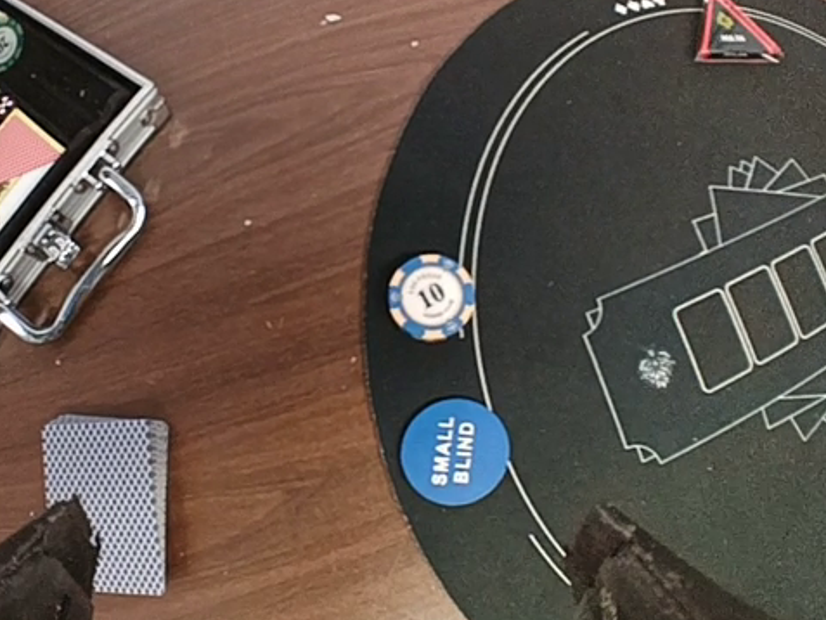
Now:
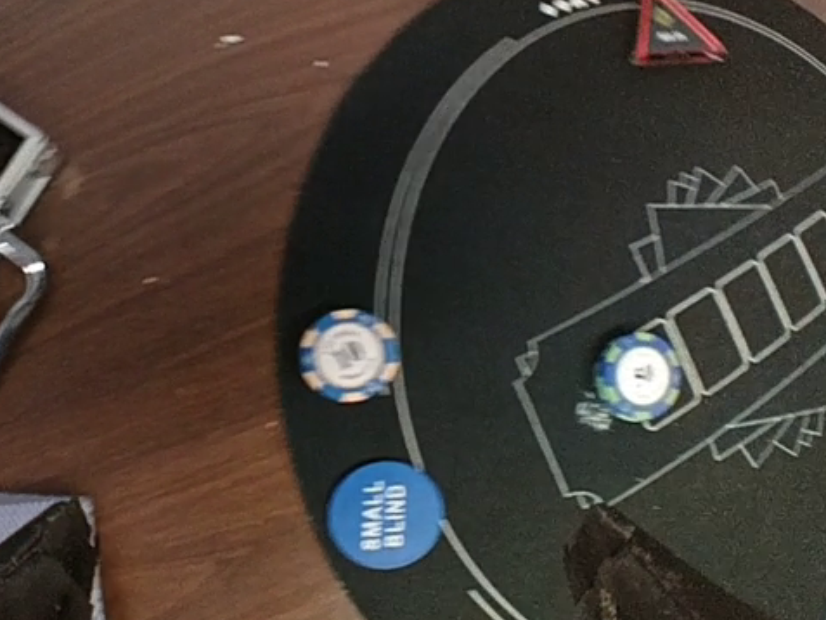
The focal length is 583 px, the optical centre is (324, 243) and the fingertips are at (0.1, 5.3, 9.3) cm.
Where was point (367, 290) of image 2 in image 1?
[452, 239]
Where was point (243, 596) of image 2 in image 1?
[308, 527]
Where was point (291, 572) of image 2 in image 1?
[358, 504]
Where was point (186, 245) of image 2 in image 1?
[283, 193]
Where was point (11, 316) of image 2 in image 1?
[108, 250]
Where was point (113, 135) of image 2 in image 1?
[218, 95]
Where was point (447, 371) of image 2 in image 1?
[520, 319]
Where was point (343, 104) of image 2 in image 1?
[433, 79]
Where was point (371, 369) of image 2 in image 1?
[451, 310]
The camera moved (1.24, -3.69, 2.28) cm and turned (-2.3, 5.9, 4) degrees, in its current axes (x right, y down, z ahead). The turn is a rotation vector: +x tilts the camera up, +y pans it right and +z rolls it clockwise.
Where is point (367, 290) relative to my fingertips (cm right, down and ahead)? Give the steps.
Match in image 1: (452, 239)
Lens distortion: small
Corrected for the turn = (452, 239) rotated by (2.3, -5.9, -4) degrees = (389, 209)
Disparity in y = 209 - 290 = -81 px
Pixels from centre = 209 - 243 = -34 px
Depth = (focal length × move down - pixels from centre × move ahead) / disparity = (583 × (-3.69) - (-34) × 2.28) / (-81) = (-2151.27 - (-77.52)) / (-81) = -2073.75 / (-81) = 25.6 cm
Right of the camera = (x - centre x) × depth / focal length = (367 - 324) × 25.6 / 583 = 1.9 cm
Down from the camera = (y - centre y) × depth / focal length = (290 - 243) × 25.6 / 583 = 2.1 cm
From the fingertips = (right, down, depth) - fingertips = (1.9, 2.1, 25.6) - (0.1, 5.3, 9.3) = (1.8, -3.2, 16.3) cm
Would closing now pinch that exact spot? no
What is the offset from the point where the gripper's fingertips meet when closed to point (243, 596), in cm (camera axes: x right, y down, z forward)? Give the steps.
Match in image 1: (308, 527)
Lens distortion: too large to triangulate
Depth ≈ 22.8 cm
Right of the camera ≈ -3.7 cm
Down from the camera ≈ 15.8 cm
From the fingertips = (right, down, depth) - fingertips = (-3.7, 15.8, 22.8) - (0.1, 5.3, 9.3) = (-3.8, 10.5, 13.5) cm
Would closing now pinch that exact spot? no
